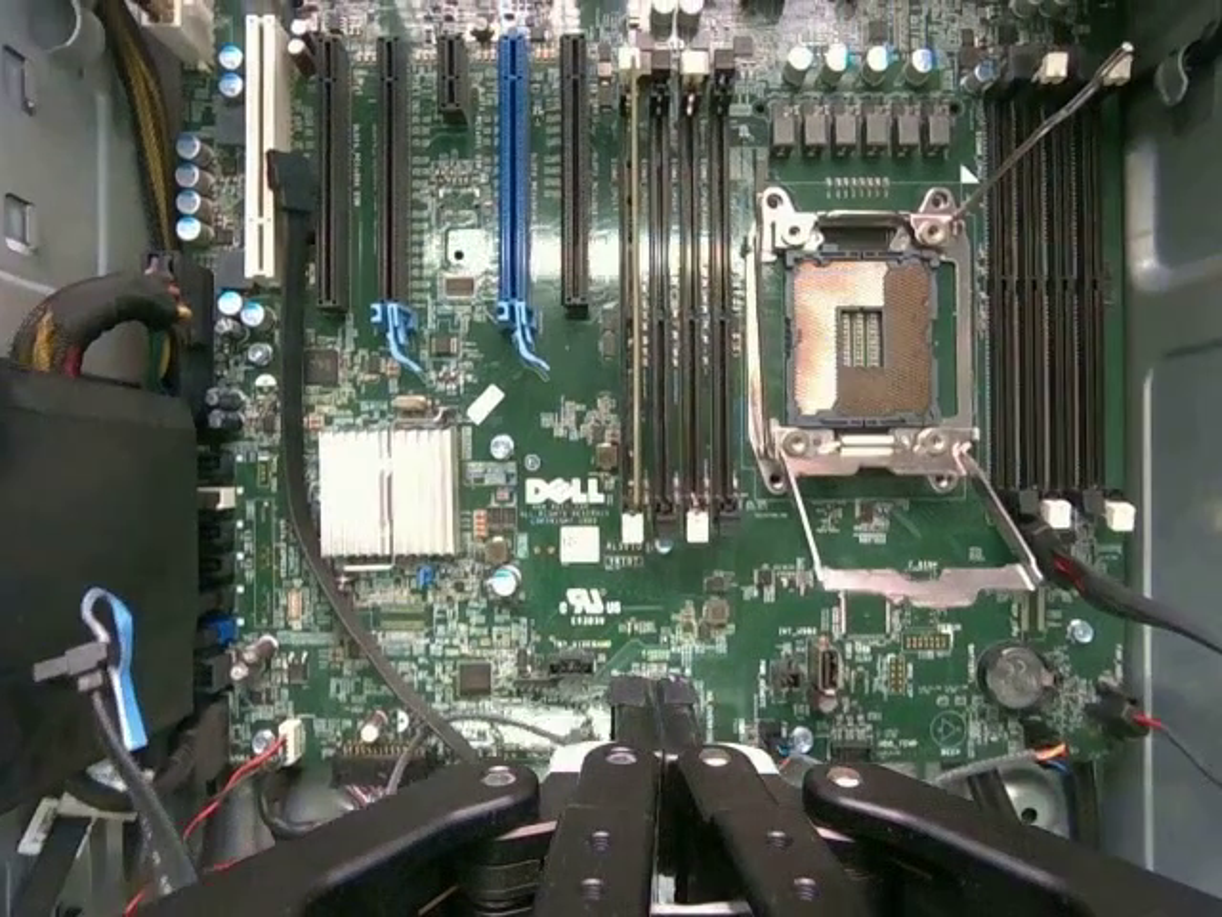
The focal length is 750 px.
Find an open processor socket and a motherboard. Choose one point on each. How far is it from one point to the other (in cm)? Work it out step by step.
Open processor socket: pixel (863, 341), depth ~ 25.4 cm
Motherboard: pixel (575, 421), depth ~ 25.6 cm
Gap across the image ~ 10.1 cm
Depth gap = 25.6 - 25.4 = 0.2 cm
Distance = sqrt(gap across the image**2 + depth gap**2) = sqrt(10.1**2 + 0.2**2) = 10.1 cm
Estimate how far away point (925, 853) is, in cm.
9.0
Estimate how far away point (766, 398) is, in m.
0.253
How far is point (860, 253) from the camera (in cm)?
25.2
